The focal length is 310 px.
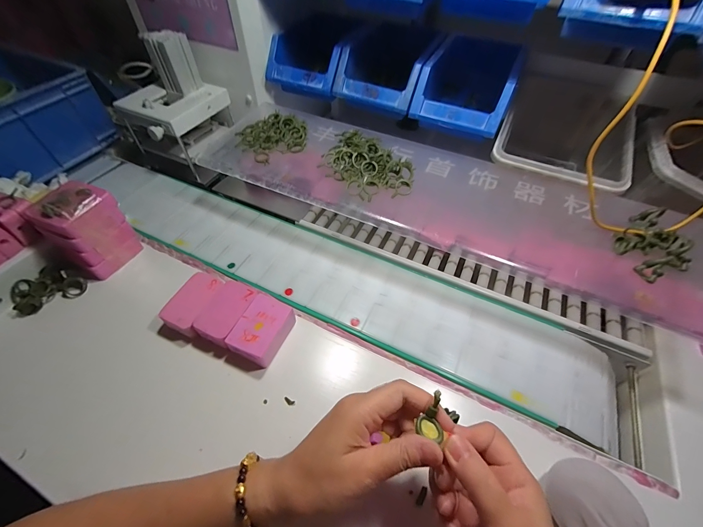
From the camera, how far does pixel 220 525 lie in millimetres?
213

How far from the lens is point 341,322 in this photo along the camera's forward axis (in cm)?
37.7

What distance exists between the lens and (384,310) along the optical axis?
387 millimetres

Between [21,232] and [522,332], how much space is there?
62.2cm

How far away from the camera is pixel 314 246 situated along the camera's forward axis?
0.449 meters

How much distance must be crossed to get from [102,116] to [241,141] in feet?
1.145

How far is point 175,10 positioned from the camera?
491 millimetres

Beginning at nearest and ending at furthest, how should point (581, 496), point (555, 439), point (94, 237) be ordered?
point (581, 496) → point (555, 439) → point (94, 237)

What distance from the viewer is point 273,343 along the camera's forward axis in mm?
346

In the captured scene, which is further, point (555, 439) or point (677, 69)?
point (677, 69)

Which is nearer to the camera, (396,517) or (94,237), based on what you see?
(396,517)

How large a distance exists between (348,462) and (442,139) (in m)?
0.625

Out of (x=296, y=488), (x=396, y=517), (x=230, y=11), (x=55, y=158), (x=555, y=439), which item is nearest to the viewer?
(x=296, y=488)

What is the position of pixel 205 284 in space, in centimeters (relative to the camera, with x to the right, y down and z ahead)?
(-17.8, 2.6, 37.4)

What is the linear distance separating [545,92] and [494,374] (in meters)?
0.469

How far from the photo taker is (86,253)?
379 mm

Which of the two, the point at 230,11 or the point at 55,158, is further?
the point at 55,158

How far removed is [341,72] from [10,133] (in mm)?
512

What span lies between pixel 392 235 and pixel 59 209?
418 mm

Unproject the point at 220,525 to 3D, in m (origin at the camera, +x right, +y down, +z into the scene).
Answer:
(-0.091, 0.181, 0.213)

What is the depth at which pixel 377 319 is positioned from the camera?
1.244 feet

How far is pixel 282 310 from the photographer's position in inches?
14.12

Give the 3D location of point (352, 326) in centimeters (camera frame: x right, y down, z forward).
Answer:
(0.1, 7.6, 37.3)
